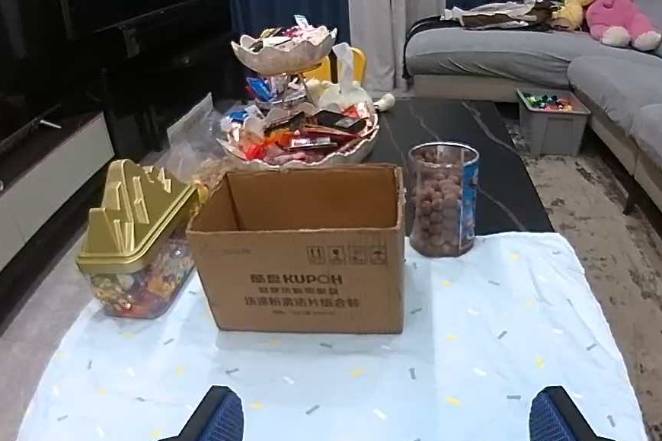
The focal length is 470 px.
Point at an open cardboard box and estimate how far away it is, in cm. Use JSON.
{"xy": [308, 260], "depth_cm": 48.3}
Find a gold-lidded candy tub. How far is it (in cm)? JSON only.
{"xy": [136, 245], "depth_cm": 53.9}
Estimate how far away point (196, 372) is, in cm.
50.7
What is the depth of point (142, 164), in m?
2.085
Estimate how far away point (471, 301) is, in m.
0.584
